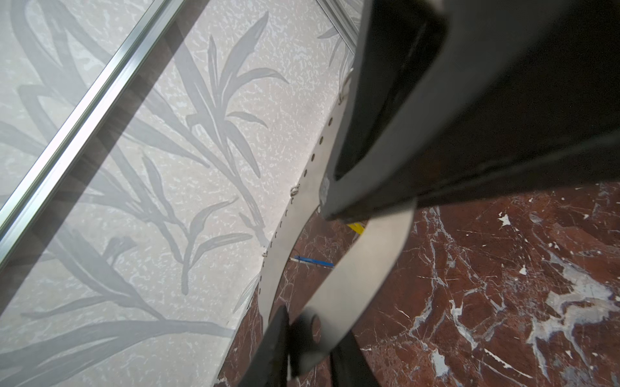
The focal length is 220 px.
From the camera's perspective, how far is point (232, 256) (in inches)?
19.82

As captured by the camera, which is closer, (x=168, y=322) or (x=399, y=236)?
(x=399, y=236)

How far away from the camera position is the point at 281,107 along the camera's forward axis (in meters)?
0.548

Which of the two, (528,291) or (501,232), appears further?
(501,232)

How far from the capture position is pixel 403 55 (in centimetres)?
6.2

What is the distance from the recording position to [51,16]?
319 millimetres

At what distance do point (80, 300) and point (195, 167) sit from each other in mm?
273

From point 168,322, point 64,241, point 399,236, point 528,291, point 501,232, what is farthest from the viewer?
point 168,322

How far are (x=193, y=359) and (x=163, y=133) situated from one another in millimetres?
445

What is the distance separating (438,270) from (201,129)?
46.9 cm

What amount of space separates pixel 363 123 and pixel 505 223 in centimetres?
26.0

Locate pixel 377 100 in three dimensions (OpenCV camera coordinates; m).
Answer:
(0.021, -0.026, 0.066)

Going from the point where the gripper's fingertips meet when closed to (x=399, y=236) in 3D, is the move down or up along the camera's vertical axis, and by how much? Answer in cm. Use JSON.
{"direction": "up", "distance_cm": 4.1}

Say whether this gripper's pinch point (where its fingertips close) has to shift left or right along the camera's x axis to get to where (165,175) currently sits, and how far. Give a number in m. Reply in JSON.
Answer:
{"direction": "left", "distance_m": 0.274}

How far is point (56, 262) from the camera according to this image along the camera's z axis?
1.114ft

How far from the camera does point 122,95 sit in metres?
0.372

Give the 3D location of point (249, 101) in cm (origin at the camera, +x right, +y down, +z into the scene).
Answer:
(-13.7, -19.6, 50.1)

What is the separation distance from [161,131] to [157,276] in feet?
0.857

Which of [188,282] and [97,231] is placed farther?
[188,282]

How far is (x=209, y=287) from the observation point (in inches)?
18.83

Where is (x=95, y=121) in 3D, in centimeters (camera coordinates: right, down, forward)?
(-32.1, -10.0, 32.6)

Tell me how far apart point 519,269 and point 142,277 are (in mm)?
557

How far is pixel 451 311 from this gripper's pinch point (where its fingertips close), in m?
0.218

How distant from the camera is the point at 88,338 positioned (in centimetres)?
36.7

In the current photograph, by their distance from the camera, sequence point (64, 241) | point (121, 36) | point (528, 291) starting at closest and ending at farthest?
point (528, 291)
point (64, 241)
point (121, 36)

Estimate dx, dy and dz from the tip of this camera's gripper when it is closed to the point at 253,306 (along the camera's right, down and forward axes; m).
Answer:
(-0.119, 0.181, 0.377)

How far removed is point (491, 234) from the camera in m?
0.237
